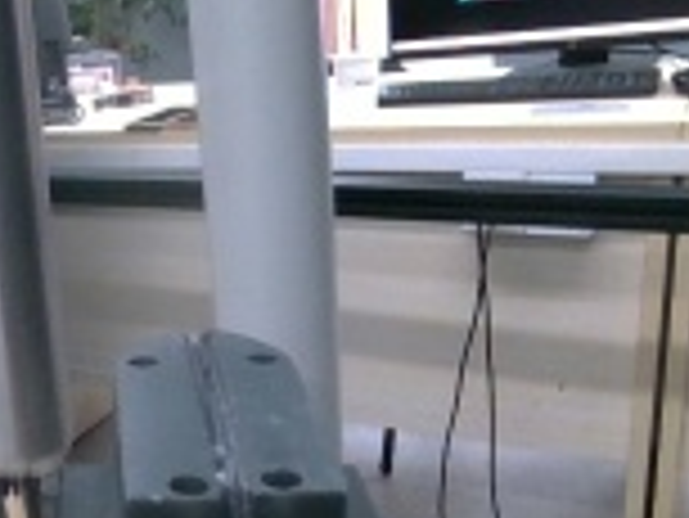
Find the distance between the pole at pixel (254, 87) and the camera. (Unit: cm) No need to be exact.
14 centimeters.
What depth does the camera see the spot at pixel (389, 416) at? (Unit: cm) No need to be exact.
163 centimeters.
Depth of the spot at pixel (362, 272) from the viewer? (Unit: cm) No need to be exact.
158 centimeters.
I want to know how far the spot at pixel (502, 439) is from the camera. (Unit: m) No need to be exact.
1.56 meters.
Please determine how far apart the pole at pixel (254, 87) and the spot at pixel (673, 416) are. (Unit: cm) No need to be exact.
143 centimeters.
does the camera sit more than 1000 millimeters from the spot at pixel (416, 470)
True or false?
True.
